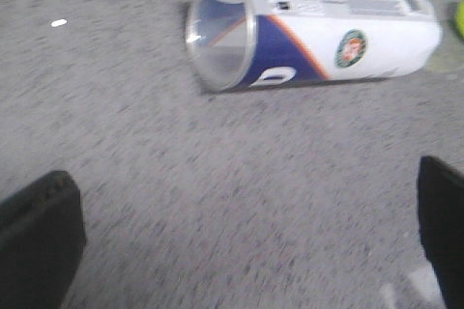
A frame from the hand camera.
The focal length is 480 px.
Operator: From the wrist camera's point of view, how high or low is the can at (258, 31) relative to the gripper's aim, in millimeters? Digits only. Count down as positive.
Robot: -7
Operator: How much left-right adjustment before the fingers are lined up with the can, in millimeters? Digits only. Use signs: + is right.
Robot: 9
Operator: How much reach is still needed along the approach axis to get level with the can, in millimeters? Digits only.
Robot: 183
